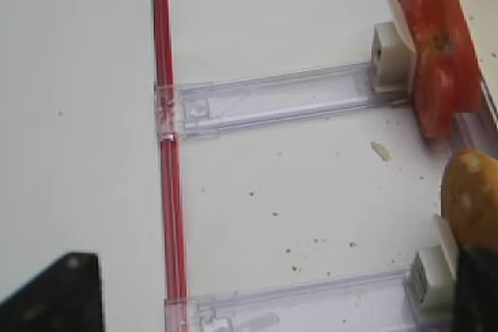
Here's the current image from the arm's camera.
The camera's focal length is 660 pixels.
How much more must the gripper move forward for its fingers to be level with the tomato slice at (433, 91)? Report lengths in centimeters. Answer in JSON. Answer: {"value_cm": 23.4}
How far sideways must you move the gripper to be aligned with the tomato slice at (433, 91)? Report lengths in centimeters. Answer in JSON. Use signs: + is left. Answer: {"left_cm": -8.5}
